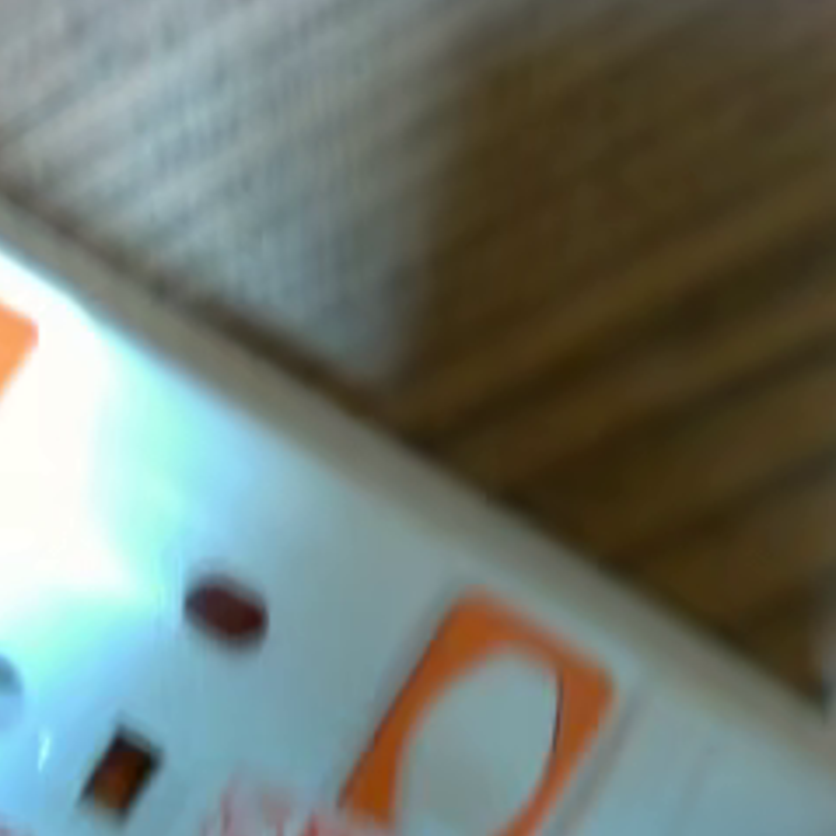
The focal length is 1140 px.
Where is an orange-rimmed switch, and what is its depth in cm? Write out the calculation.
Pixel: (494, 659)
Endpoints: (399, 691), (565, 789)
Size in the image = sqrt((565 - 399)^2 + (789 - 691)^2) = 193 px
True size ≈ 1.6 cm
Depth = focal length * true size / size in the image = 1140 * 1.6 / 193 = 9.5 cm
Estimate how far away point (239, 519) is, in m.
0.088
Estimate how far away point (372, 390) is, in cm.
10.7
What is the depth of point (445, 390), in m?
0.106
